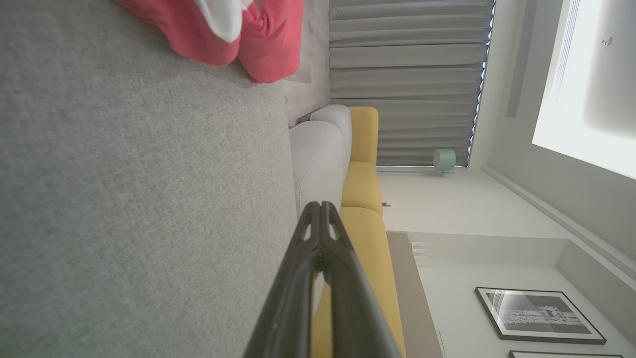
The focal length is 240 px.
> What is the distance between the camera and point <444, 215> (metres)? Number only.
2.21
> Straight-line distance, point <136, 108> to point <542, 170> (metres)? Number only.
3.11
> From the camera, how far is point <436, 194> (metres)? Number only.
2.59
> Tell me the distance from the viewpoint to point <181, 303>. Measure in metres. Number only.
0.16
